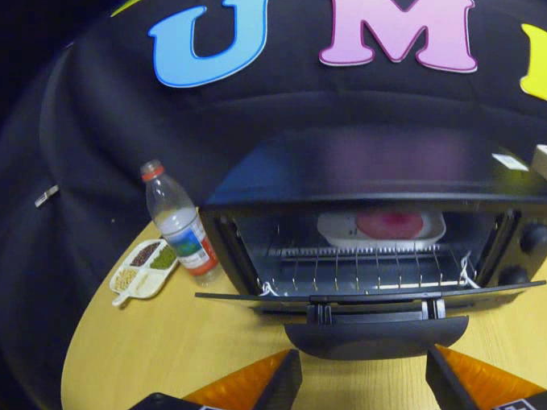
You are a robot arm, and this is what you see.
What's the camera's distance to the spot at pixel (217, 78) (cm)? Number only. 55.3
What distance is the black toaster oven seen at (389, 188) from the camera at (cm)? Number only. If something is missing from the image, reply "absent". 18.5
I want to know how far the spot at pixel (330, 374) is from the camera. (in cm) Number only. 20.9
